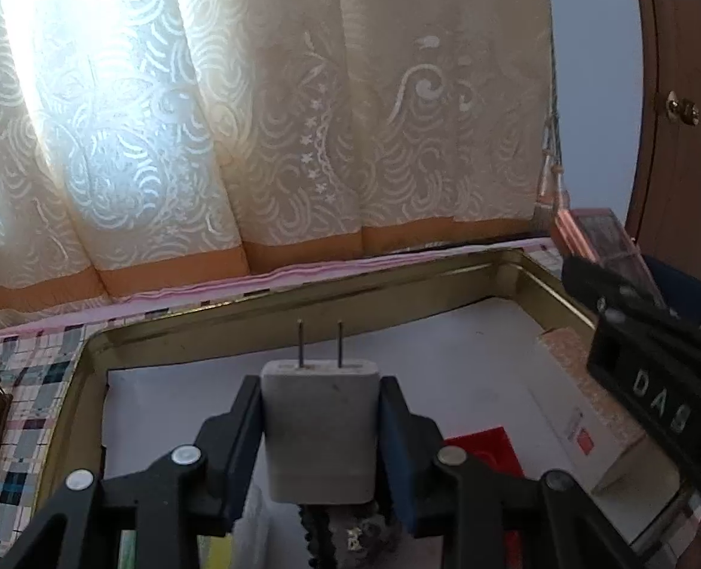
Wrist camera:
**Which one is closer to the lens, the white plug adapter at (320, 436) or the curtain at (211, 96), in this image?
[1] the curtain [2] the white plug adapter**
2

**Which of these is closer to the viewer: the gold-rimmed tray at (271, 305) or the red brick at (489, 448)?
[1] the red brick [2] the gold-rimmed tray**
1

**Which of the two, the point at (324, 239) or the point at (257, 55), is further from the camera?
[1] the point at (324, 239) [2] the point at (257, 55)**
1

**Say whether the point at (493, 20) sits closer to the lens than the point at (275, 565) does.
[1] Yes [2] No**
2

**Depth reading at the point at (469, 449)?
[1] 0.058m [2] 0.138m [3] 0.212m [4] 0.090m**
2

